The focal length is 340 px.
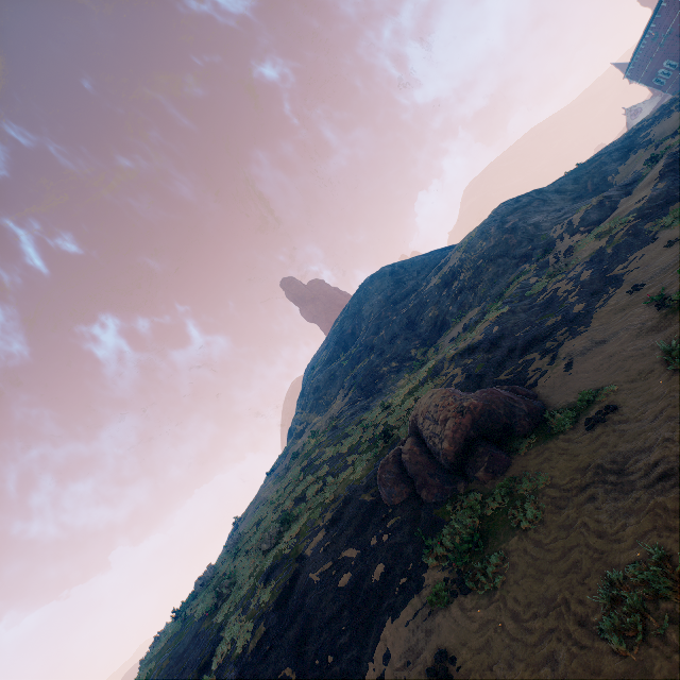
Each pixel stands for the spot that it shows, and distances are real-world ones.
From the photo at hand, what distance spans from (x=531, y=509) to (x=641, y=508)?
2.34 meters

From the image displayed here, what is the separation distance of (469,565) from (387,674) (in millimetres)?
2696

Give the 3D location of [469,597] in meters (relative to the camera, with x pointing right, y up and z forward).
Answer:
(2.59, -5.16, 6.81)

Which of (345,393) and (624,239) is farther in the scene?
(345,393)

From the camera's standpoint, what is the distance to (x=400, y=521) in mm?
10234

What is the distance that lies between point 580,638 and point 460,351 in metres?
13.7

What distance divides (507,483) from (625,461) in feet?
9.28

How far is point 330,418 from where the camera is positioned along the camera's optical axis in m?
26.8

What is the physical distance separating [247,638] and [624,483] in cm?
1108

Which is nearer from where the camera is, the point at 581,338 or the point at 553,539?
the point at 553,539

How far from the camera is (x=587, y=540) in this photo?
561cm

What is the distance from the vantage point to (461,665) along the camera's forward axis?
5.83 metres

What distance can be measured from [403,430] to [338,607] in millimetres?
7268

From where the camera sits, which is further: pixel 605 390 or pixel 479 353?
pixel 479 353

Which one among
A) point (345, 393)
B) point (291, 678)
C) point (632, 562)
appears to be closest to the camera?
point (632, 562)

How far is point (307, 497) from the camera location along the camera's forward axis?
53.5 feet

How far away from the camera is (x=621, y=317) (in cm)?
1094

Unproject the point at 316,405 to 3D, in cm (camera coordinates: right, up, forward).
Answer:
(-267, -730, 3797)

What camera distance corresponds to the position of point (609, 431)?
727cm

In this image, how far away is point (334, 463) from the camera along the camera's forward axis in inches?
702

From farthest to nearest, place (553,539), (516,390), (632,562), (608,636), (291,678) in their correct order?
(516,390)
(291,678)
(553,539)
(632,562)
(608,636)

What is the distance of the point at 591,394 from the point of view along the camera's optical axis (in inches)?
342

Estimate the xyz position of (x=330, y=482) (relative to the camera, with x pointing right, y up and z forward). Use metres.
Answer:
(-0.41, -6.50, 15.45)
